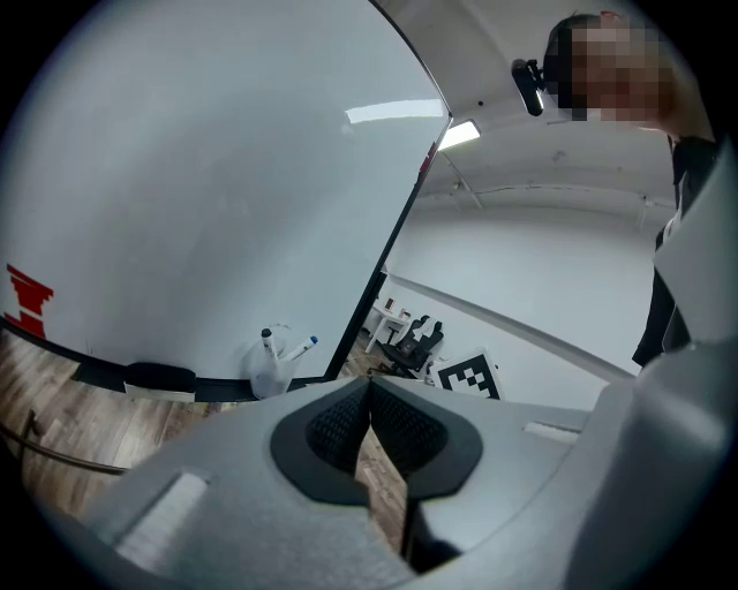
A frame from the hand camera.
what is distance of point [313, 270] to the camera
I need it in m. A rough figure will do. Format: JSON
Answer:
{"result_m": 0.3}
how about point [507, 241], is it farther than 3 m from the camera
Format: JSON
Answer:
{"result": false}
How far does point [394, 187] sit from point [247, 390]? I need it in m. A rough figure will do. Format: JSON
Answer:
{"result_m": 0.5}
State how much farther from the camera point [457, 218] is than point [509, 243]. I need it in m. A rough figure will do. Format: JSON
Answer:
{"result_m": 0.9}
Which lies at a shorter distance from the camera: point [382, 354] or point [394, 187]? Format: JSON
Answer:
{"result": "point [394, 187]"}
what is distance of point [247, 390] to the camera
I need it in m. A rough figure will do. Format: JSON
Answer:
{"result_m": 0.3}
